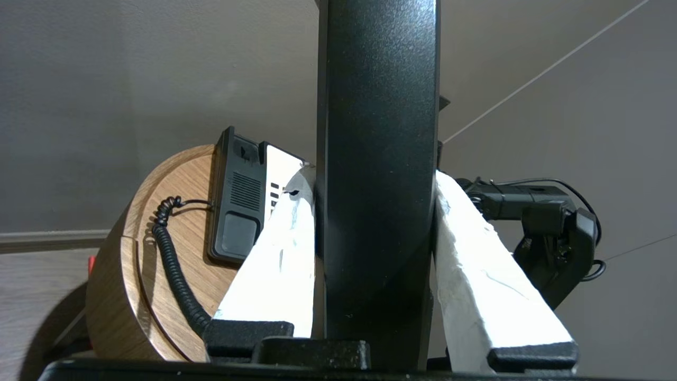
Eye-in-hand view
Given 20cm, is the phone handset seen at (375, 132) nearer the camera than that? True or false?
True
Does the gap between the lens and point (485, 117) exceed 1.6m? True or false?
False
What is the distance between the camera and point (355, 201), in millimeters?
94mm
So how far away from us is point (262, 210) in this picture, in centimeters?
51.8cm
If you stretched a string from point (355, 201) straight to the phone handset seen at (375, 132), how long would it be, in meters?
0.019m
